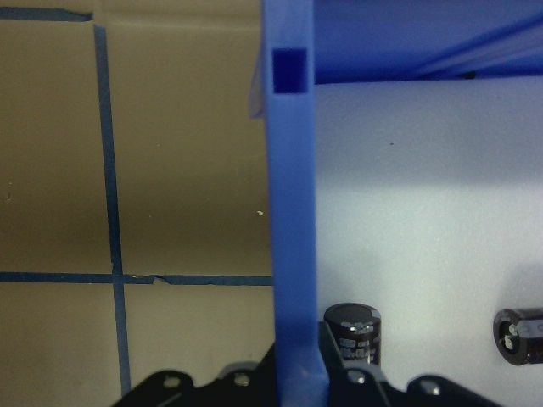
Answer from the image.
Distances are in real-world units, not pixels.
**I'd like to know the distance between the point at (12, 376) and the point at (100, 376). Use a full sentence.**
Between the point at (12, 376) and the point at (100, 376), the distance is 9.2 cm.

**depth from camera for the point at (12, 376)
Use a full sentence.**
Measured from the camera, the point at (12, 376) is 40.8 cm away.

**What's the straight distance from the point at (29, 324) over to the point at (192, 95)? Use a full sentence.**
From the point at (29, 324) to the point at (192, 95) it is 28.4 cm.

